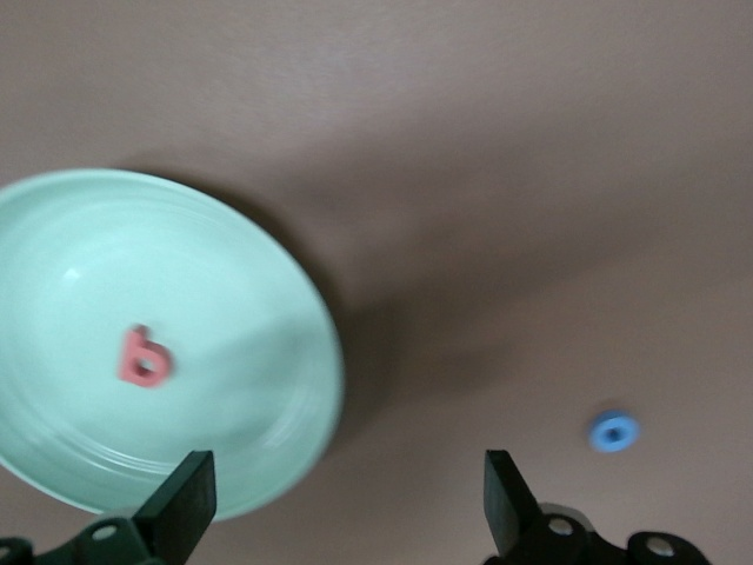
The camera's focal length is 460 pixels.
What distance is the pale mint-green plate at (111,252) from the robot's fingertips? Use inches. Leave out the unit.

6.1

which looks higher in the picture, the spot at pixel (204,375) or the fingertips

the spot at pixel (204,375)

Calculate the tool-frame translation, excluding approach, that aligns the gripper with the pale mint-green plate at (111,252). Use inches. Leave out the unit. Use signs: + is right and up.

(-4.7, 2.9)

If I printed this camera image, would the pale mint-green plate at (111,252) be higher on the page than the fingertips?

yes

